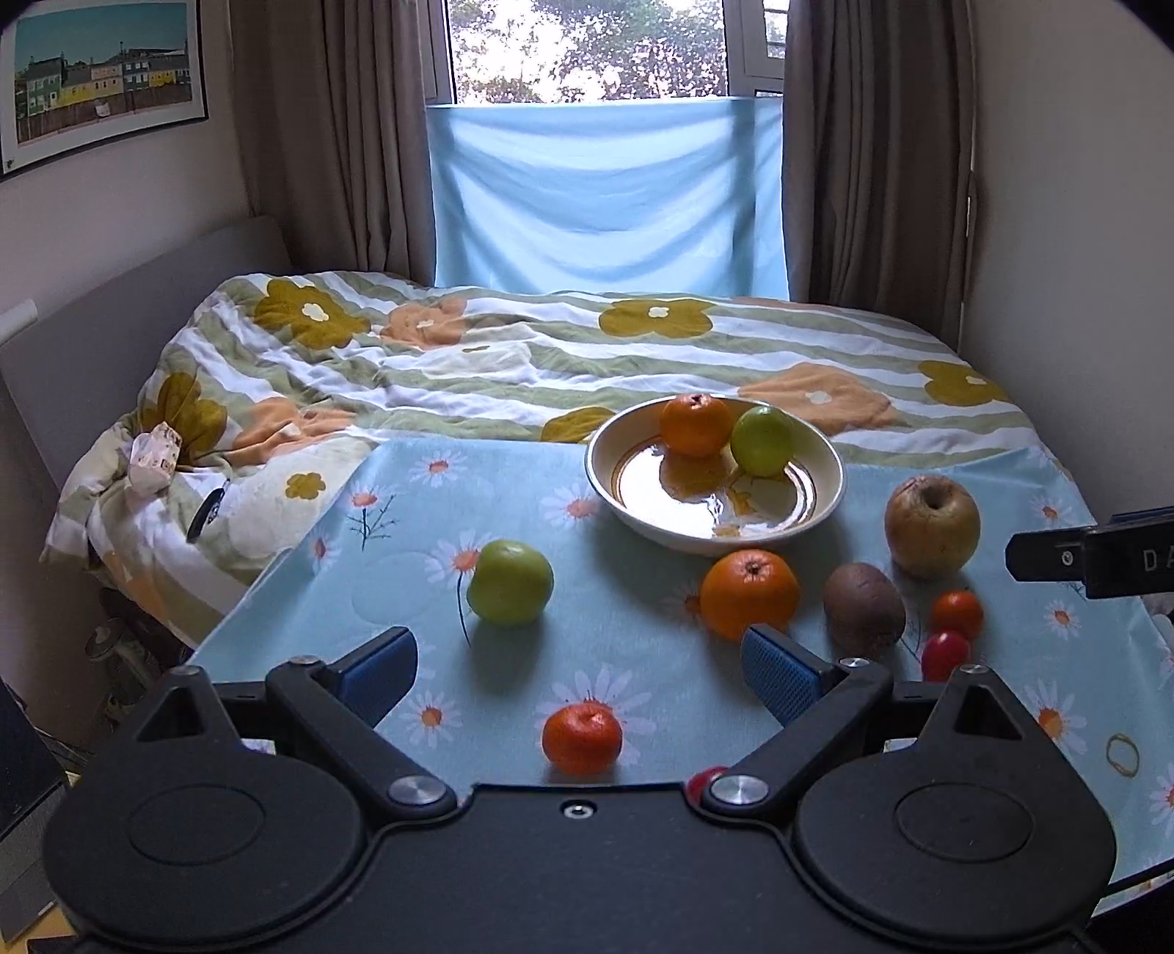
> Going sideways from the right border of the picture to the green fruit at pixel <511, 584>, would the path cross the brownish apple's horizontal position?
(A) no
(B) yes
(B)
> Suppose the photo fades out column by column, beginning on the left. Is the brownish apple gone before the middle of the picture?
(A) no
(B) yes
(A)
